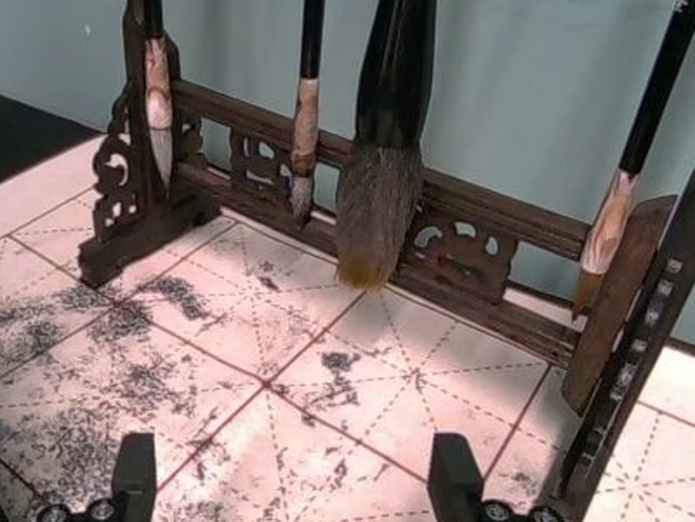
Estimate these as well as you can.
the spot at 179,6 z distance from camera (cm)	41.7
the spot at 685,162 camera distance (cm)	33.1
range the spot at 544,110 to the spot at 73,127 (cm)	33.5
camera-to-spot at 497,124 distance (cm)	36.4
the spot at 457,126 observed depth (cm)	37.4
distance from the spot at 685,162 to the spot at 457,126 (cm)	10.8
